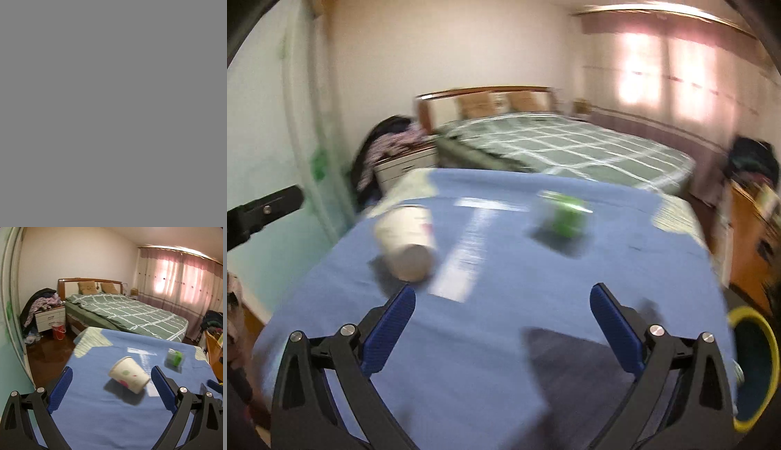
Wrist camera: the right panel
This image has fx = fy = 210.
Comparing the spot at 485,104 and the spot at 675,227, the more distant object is the spot at 485,104.
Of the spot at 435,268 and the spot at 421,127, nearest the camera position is the spot at 435,268.
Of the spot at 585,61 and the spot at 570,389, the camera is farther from the spot at 585,61.
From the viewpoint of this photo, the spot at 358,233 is 32 cm away.
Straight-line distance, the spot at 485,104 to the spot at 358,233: 226 cm.
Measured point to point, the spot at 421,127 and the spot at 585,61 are 275 cm apart.
